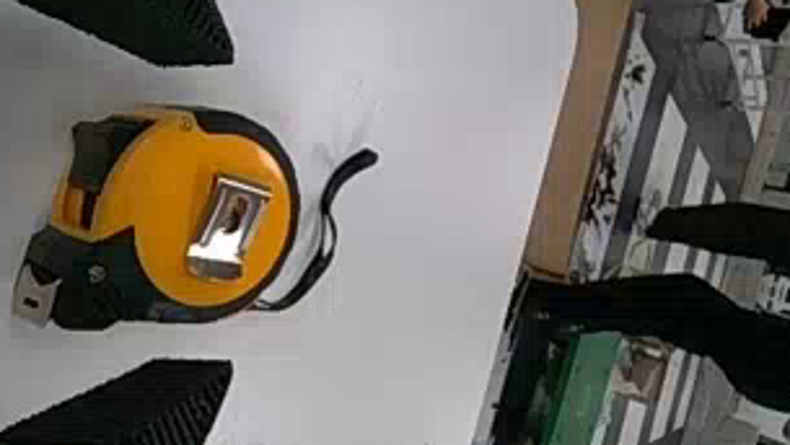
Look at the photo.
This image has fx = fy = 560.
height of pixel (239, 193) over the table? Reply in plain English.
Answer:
It's 43mm up.
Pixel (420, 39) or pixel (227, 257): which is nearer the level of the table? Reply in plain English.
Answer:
Pixel (420, 39) is lower.
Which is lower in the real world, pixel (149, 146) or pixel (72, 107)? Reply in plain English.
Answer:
Pixel (72, 107) is lower.
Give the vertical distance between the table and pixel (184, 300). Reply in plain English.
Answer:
It's 42mm up.
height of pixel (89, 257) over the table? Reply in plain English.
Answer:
It's 38mm up.
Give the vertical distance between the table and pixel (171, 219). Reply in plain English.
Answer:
Its height is 40mm.
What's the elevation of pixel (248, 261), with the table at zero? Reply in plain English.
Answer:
It's 41mm up.
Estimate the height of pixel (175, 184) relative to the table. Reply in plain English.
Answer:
Its height is 39mm.
